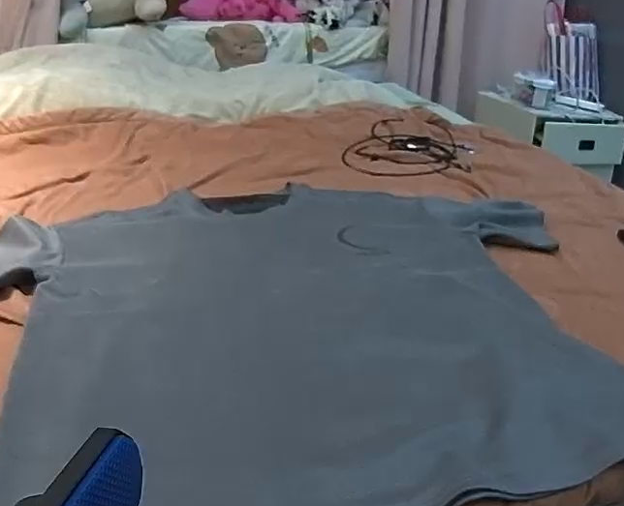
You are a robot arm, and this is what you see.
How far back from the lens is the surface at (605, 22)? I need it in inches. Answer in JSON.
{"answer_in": 76.1}
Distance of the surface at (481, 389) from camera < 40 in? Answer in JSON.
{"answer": true}
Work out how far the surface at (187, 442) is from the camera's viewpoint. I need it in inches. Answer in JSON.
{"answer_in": 16.6}
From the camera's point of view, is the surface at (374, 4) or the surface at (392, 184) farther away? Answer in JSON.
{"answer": "surface at (374, 4)"}
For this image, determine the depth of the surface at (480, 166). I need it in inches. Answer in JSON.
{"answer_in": 44.0}
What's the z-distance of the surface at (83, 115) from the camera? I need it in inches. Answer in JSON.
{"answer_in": 45.2}
